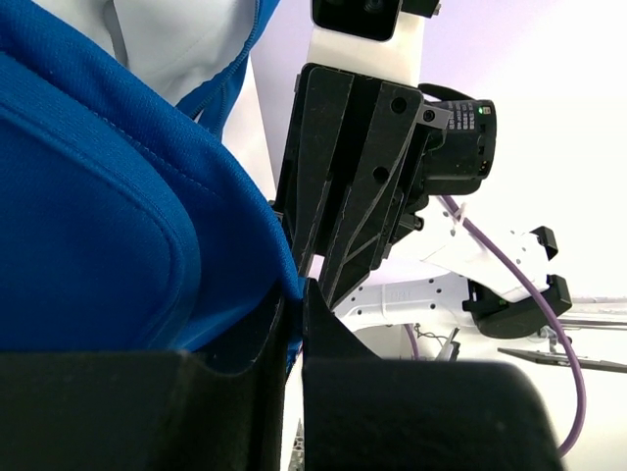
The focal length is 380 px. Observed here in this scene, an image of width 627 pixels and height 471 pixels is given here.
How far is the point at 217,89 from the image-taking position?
12.51 inches

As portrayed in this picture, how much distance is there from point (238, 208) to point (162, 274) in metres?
0.033

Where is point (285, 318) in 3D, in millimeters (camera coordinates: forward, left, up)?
(101, 7, -21)

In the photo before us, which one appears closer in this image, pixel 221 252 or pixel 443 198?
pixel 221 252

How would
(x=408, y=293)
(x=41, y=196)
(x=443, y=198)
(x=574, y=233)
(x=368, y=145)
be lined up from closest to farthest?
(x=41, y=196) → (x=368, y=145) → (x=443, y=198) → (x=408, y=293) → (x=574, y=233)

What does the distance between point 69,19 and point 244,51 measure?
0.411 ft

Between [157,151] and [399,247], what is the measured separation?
284 mm

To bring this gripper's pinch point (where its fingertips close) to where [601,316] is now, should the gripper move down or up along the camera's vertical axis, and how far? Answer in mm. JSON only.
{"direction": "down", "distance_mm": 160}

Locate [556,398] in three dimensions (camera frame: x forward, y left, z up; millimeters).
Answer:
(1090, -705, -462)

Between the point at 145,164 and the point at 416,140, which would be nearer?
the point at 145,164

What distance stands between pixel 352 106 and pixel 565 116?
2.038ft

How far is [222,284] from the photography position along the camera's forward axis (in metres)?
0.140

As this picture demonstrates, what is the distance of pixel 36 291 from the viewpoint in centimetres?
12.1

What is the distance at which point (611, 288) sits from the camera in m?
0.829

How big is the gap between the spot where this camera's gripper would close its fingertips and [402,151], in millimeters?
77

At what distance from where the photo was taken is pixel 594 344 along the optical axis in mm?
893

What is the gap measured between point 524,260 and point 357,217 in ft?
0.973

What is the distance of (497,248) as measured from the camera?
36.9 cm

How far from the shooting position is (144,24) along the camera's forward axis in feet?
0.942

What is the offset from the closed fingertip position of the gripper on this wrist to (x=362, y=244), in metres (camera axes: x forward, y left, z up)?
(0.045, -0.032, 0.014)

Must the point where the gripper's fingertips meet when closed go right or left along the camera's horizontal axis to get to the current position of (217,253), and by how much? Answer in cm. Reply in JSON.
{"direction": "left", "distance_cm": 2.7}

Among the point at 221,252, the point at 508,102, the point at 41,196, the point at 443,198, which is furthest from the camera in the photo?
the point at 508,102

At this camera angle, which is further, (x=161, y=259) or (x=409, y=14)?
(x=409, y=14)

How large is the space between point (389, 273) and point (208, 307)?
0.750 m

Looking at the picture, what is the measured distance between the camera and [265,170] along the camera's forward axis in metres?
0.724

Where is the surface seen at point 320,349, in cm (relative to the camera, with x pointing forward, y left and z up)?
(8.0, -0.2, -2.3)

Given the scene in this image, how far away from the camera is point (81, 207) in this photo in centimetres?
10.9
